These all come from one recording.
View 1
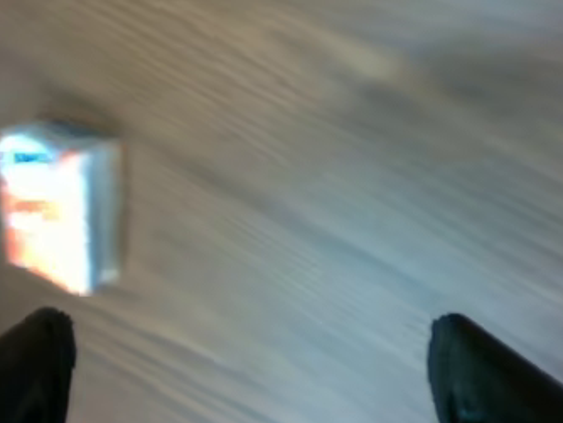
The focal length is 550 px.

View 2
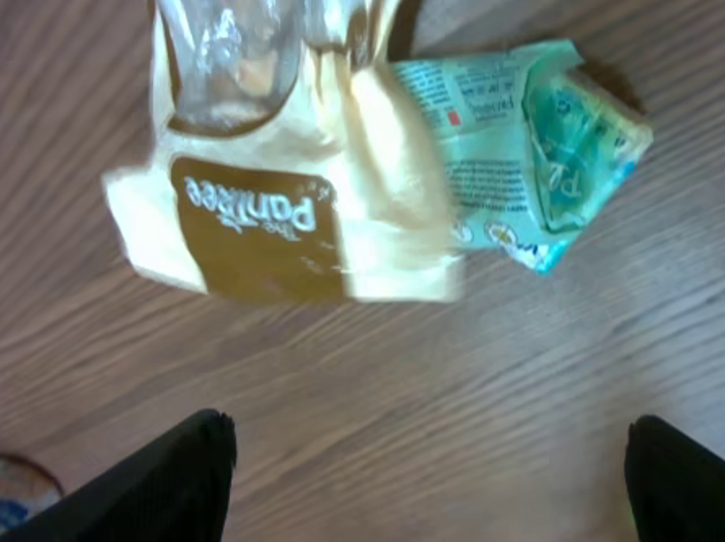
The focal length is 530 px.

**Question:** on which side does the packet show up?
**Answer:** Right.

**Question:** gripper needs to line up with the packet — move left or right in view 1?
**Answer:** Left.

